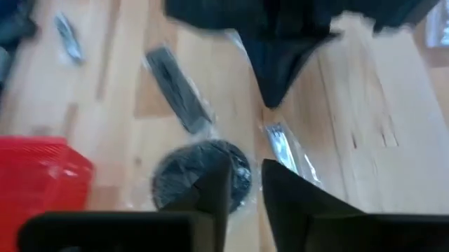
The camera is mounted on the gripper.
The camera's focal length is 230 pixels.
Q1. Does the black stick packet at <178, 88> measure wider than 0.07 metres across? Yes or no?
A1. no

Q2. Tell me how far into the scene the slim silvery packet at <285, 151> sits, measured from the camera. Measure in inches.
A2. 8.6 inches

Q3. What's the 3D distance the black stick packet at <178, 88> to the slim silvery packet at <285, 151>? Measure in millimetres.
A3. 136 millimetres

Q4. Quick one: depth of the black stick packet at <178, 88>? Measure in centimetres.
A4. 25.9 centimetres

